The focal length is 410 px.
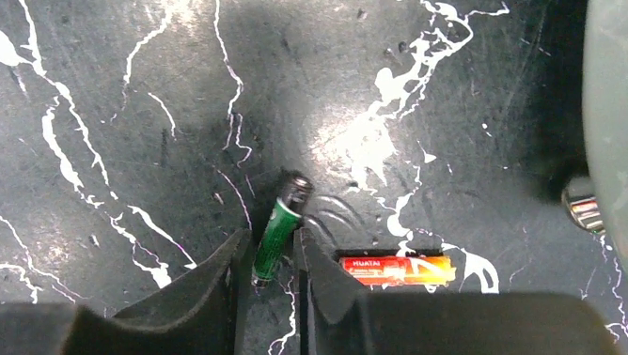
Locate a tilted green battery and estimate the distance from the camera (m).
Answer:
(278, 230), 0.148 m

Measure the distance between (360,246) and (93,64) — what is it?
112mm

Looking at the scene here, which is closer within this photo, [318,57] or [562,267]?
[318,57]

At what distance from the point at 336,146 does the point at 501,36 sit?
0.214ft

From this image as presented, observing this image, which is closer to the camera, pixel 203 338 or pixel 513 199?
pixel 203 338

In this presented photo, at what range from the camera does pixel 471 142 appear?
150mm

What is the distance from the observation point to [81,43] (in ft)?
0.401

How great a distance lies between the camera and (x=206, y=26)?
0.126 m

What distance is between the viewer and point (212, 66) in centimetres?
13.0

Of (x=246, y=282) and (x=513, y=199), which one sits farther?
(x=513, y=199)

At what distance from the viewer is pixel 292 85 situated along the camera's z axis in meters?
0.135

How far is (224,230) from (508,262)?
0.116 meters

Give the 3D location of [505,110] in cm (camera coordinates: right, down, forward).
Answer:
(6.7, -2.4, 14.8)

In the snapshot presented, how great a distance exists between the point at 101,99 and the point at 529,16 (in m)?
0.142

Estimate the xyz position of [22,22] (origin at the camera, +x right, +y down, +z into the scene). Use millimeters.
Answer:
(-88, -47, 118)

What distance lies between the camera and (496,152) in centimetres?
15.3

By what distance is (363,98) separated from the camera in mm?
140

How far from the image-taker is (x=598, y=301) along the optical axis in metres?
0.184
